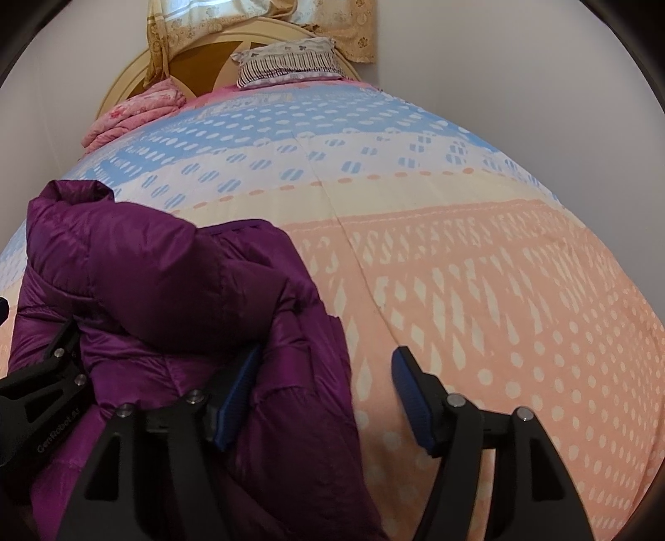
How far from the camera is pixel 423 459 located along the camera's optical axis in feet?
0.292

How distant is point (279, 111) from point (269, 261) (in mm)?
542

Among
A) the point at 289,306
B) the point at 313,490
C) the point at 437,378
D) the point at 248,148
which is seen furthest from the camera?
the point at 248,148

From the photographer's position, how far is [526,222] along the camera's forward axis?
0.648ft

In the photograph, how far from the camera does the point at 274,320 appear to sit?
117 millimetres

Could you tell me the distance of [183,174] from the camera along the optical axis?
0.288 metres

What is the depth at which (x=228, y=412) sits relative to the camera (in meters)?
0.071

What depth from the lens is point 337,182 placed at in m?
0.247

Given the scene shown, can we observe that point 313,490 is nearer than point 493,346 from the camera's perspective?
Yes

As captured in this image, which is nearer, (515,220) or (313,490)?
(313,490)

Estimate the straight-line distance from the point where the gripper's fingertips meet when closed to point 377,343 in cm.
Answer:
2.7

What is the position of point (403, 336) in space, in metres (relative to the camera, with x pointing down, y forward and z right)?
(0.029, 0.134, 0.042)

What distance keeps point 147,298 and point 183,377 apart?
0.131ft

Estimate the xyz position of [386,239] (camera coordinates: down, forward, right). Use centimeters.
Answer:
(-3.3, 18.7, 4.6)

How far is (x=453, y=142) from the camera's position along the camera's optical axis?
0.346m

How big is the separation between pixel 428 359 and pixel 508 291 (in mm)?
86

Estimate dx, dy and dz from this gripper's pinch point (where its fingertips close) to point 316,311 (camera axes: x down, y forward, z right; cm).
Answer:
(-2.2, 0.1, -0.6)

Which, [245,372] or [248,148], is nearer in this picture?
[245,372]

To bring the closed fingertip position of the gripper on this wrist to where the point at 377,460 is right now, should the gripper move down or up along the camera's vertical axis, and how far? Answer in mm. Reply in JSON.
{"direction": "down", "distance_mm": 42}

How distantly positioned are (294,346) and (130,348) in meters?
0.080

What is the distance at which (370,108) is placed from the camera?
48.3cm

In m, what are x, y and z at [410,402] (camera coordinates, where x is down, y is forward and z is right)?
(0.046, 0.087, 0.033)

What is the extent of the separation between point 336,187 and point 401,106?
498mm

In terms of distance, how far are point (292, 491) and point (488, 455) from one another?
0.091 metres

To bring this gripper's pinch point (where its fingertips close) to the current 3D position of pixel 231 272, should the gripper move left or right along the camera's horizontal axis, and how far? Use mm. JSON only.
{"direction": "left", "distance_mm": 41}

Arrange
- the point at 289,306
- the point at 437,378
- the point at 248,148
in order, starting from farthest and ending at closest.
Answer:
the point at 248,148 > the point at 289,306 > the point at 437,378

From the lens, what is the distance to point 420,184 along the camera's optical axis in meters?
0.241
